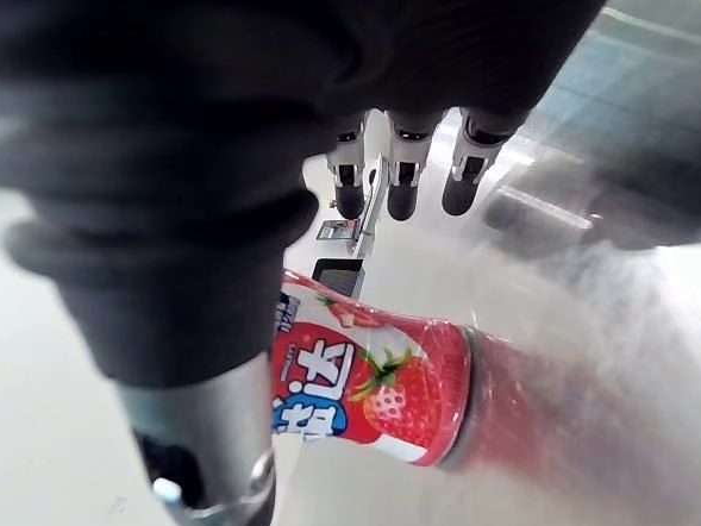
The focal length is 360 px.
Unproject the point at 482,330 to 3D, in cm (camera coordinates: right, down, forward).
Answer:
(6.1, 3.1, 16.8)

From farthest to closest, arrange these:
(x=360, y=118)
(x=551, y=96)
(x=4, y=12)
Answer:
(x=551, y=96)
(x=360, y=118)
(x=4, y=12)

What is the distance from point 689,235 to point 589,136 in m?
0.069

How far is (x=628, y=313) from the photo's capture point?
108 mm

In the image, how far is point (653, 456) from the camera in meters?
0.086

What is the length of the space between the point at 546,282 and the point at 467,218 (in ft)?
0.309

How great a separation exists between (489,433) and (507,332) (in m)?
0.041

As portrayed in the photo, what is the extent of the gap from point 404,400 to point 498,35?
12.0 centimetres

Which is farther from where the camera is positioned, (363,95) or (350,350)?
(350,350)

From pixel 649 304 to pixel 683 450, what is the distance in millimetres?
39

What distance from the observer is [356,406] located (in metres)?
0.137

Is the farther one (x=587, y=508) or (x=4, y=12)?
(x=587, y=508)

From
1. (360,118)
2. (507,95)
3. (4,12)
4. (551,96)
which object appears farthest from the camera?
(551,96)

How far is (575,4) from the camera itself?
62 mm

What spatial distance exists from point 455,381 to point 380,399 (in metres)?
0.032

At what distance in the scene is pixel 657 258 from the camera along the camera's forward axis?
0.352 ft

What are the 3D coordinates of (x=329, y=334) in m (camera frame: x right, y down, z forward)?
(-0.008, 0.028, 0.138)

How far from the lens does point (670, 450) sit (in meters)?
0.083

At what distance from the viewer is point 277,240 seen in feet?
0.198

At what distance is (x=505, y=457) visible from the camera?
0.126m

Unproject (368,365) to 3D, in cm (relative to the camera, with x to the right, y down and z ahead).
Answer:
(0.7, 4.0, 13.9)

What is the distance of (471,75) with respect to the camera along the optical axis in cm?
7.4
